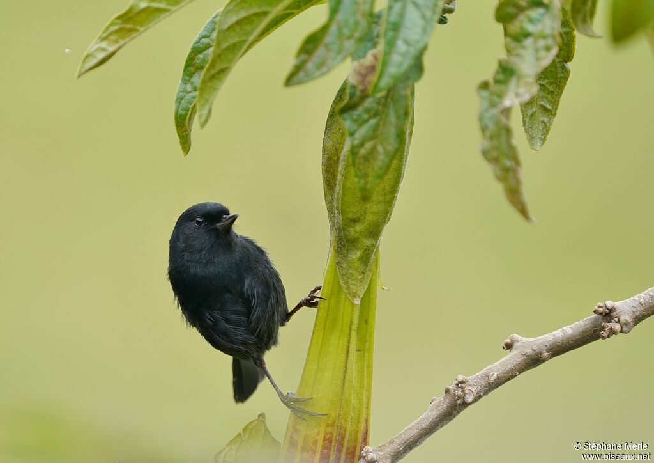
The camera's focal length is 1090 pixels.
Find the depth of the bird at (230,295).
0.477 metres.
